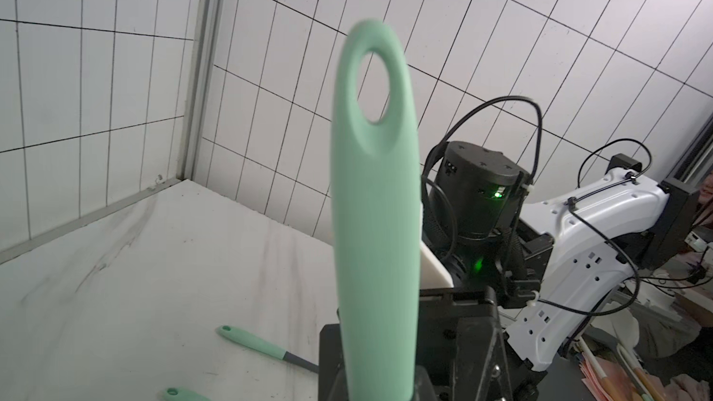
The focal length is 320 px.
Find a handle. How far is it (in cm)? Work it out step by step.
Pixel: (233, 334)
Opposite edges: (219, 327), (283, 355)
Size in the image = sqrt((283 - 219)**2 + (355 - 327)**2) = 70 px
True size ~ 10.4 cm
Distance from the camera = focal length * true size / size in the image = 320 * 10.4 / 70 = 47.5 cm
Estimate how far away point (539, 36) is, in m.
0.601
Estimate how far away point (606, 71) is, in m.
0.605
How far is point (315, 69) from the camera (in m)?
0.679
